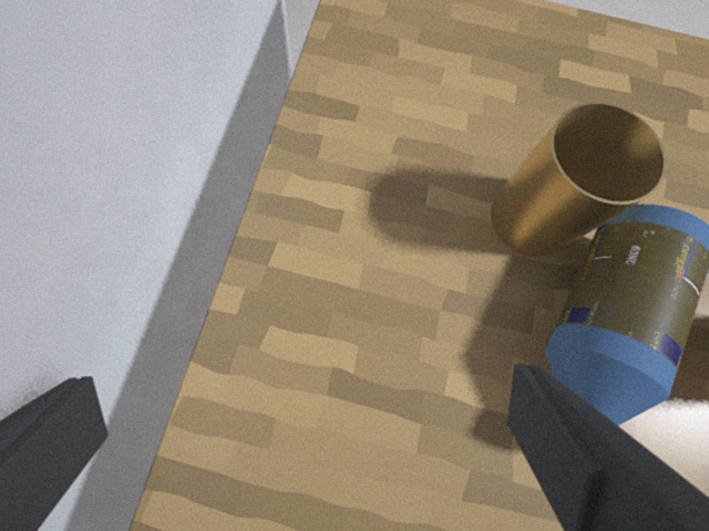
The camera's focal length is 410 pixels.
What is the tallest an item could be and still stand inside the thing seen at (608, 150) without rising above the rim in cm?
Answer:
9.4
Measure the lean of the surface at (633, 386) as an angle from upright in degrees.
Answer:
55
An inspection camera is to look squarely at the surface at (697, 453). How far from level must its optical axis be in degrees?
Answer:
90
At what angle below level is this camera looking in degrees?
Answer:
73
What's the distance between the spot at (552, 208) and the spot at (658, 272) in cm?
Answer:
7.2
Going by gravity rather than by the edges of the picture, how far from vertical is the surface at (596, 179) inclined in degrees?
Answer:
1
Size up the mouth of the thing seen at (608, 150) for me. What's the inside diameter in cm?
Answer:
6.4
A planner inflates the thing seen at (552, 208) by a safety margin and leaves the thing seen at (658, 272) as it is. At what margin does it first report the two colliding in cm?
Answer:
0.5
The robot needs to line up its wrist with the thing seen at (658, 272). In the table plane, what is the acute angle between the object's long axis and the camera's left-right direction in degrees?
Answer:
60
